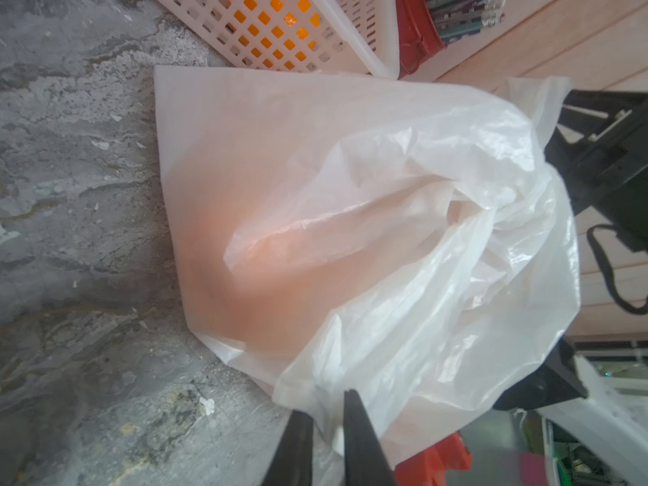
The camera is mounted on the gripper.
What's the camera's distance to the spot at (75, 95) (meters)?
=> 0.151 m
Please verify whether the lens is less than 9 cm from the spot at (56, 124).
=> Nope
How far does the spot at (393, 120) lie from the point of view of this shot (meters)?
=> 0.093 m
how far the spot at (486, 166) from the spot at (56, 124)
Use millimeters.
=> 203 mm
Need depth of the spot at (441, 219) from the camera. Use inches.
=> 3.8 in
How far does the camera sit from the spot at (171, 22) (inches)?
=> 8.0 in
